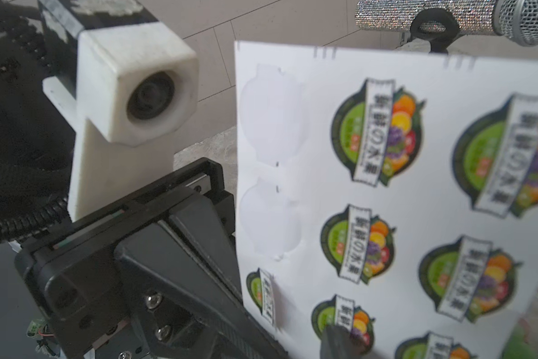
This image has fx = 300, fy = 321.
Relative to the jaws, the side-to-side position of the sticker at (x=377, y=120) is 2.2 cm right.
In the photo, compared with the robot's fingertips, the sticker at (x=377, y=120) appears higher.
